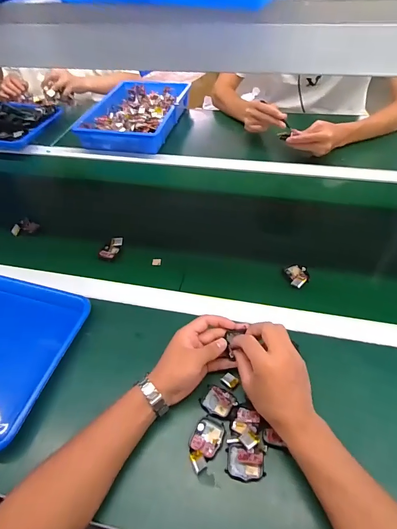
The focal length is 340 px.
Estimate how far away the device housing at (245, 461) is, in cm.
42.0
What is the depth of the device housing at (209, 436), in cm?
44.2
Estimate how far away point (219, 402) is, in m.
0.46
